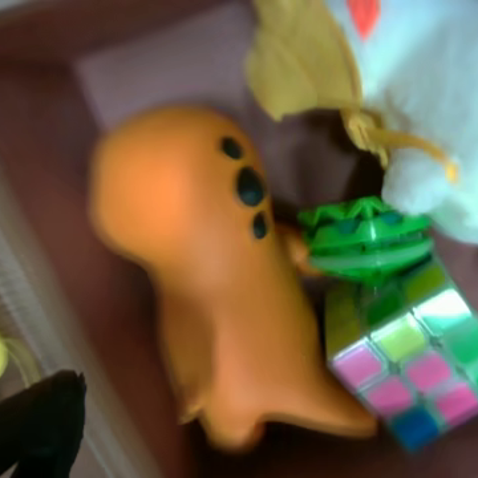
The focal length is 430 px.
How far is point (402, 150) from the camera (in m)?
0.14
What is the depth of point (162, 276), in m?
0.15
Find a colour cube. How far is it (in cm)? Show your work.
Position in the image: (421, 359)
Opposite edges: (362, 284), (465, 420)
Apparent span = √((465 − 362)² + (420 − 284)²) = 171 px
Real span ≈ 6.8 cm
Depth = focal length × real span ÷ apparent span = 430 × 6.8 ÷ 171 = 17.1 cm
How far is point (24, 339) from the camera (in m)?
0.24
